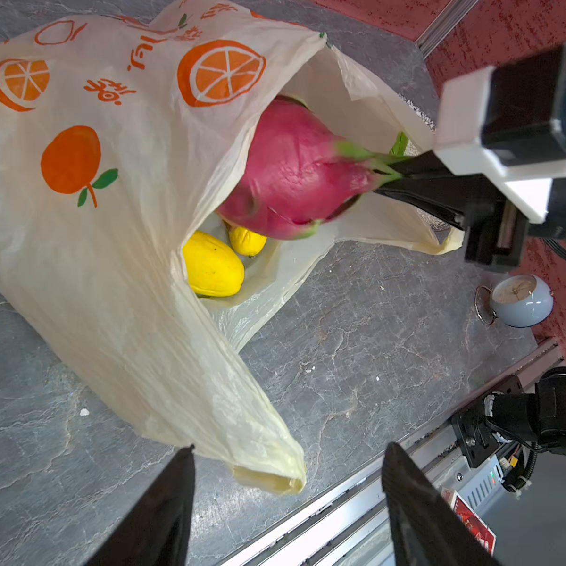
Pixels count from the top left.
Which of the yellow fruit at x=215, y=270 or the dragon fruit at x=310, y=171 could a straight wire from the camera reach only using the longer length?
the yellow fruit
In a re-render with exponential distance fog, which would show stronger contrast, the yellow fruit at x=215, y=270 or the dragon fruit at x=310, y=171?
the dragon fruit
Starting at the dragon fruit at x=310, y=171 and applying the offset to the yellow fruit at x=215, y=270 twice, on which side of the yellow fruit at x=215, y=270 do you land, right or left?
left
A card covers exactly one half of the image, left or right. Which half must it be if the part of the plastic bag at x=68, y=142 is hidden?
left
Sweeping your eyes left to right across the picture, which one do you see second, the dragon fruit at x=310, y=171 or the yellow fruit at x=215, y=270?
the dragon fruit
Which of the dragon fruit at x=310, y=171 or the yellow fruit at x=215, y=270 sits with a smaller gap to the image's lower border?
the yellow fruit
